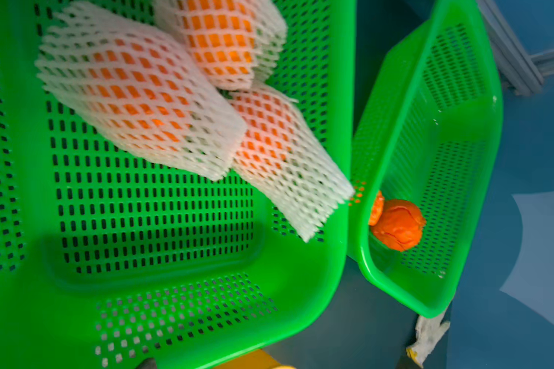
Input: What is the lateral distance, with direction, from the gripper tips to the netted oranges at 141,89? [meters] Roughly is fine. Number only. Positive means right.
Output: -0.08
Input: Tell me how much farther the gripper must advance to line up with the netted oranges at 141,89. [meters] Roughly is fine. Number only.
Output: 0.11
